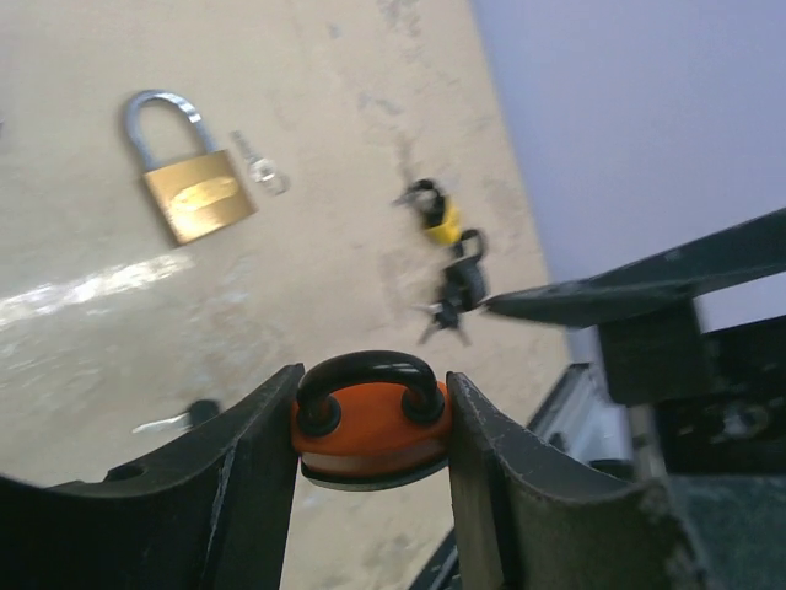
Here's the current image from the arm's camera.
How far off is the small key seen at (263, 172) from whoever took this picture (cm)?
About 38.8 cm from the camera.
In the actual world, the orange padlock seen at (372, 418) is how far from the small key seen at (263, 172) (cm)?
Estimated: 31.8 cm.
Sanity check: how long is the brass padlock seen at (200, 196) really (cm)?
It measures roughly 10.1 cm.
